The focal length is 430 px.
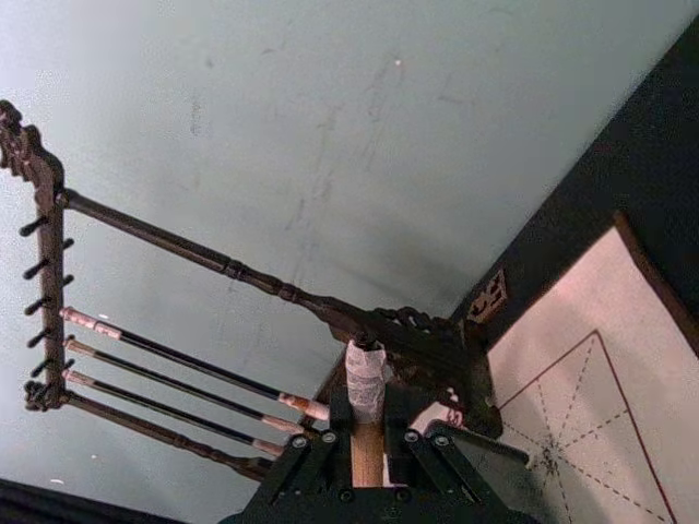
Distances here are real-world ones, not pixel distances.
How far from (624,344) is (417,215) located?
200mm

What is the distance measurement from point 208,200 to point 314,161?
0.368 feet

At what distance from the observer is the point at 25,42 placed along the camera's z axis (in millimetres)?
334

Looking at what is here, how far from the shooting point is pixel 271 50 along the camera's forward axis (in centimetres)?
31.1

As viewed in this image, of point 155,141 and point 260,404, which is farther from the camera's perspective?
point 260,404

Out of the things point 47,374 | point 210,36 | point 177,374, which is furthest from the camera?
point 177,374

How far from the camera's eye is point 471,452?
0.741 feet

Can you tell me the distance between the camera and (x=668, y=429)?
0.570 ft

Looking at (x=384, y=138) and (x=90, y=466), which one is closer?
(x=384, y=138)

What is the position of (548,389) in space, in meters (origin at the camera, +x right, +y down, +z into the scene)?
(0.119, 0.075, 0.251)

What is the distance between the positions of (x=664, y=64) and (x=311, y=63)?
23.1 centimetres

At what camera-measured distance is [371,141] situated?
34.4cm

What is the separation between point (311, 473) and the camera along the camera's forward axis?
0.12 metres

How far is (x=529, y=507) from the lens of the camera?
8.24 inches

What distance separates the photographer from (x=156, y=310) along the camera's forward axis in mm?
509

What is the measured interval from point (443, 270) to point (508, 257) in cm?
6.4

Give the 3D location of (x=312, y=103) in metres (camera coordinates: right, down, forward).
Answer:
(-0.026, -0.123, 0.331)

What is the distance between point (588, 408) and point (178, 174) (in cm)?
35.8

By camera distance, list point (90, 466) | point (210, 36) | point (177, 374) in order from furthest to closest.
point (90, 466), point (177, 374), point (210, 36)

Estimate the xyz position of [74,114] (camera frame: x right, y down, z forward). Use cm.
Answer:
(-23.4, -12.8, 36.6)

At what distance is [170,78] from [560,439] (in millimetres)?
364

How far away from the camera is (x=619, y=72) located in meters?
0.29

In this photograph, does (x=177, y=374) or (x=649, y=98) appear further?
(x=177, y=374)
